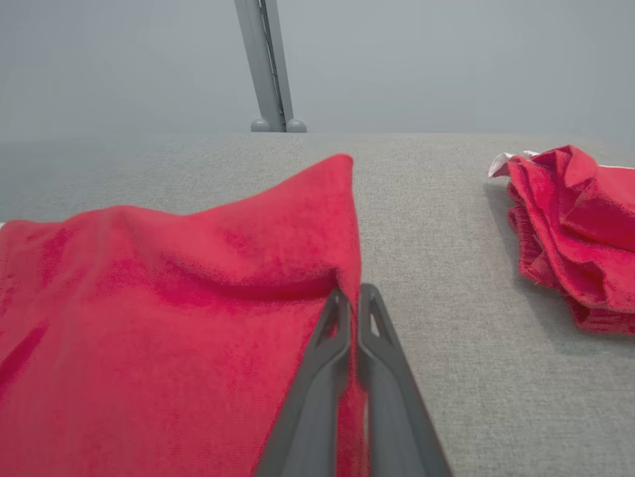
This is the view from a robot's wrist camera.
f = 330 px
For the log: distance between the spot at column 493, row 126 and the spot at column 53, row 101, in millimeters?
892
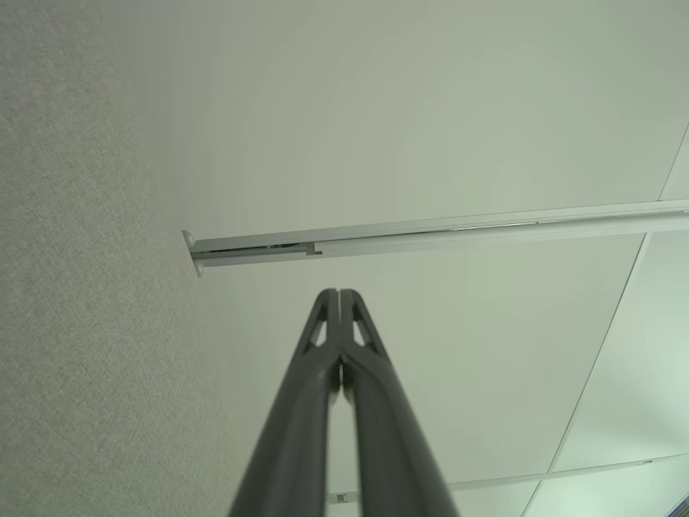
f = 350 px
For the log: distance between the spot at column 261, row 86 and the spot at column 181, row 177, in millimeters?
226
